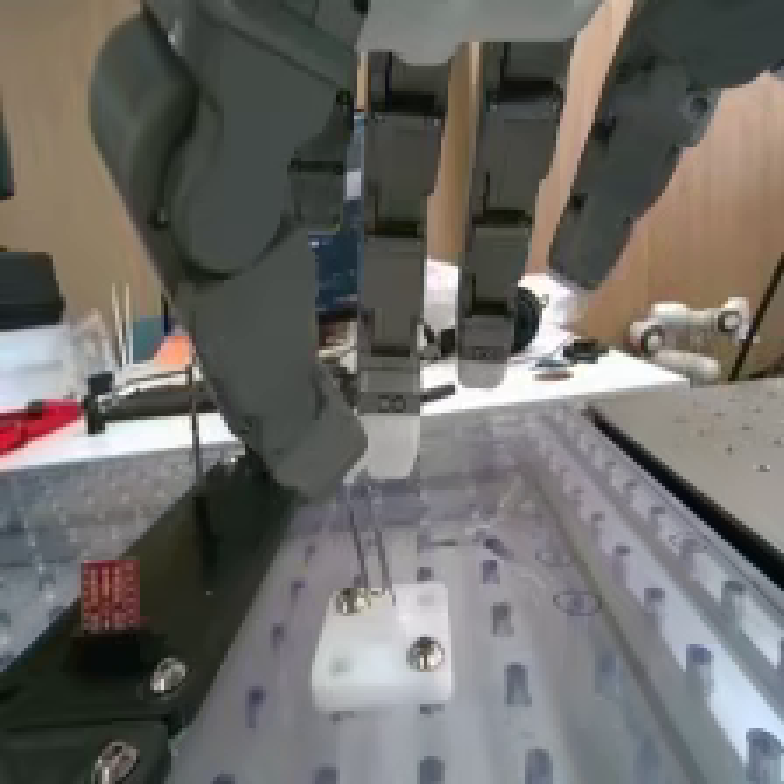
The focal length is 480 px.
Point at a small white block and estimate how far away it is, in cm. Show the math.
Pixel: (376, 680)
Opposite edges: (316, 652), (449, 642)
Span in the image = sqrt((449 - 316)**2 + (652 - 642)**2) = 133 px
Physical span ~ 3.9 cm
Distance from the camera = focal length * physical span / span in the image = 480 * 3.9 / 133 = 14.1 cm
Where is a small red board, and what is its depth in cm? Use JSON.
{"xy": [110, 596], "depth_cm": 15.4}
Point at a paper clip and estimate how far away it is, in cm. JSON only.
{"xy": [369, 547], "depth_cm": 20.8}
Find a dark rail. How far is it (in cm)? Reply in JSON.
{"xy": [183, 586], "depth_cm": 18.3}
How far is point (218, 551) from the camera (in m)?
0.204
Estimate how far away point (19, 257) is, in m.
1.150
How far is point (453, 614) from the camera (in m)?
0.162
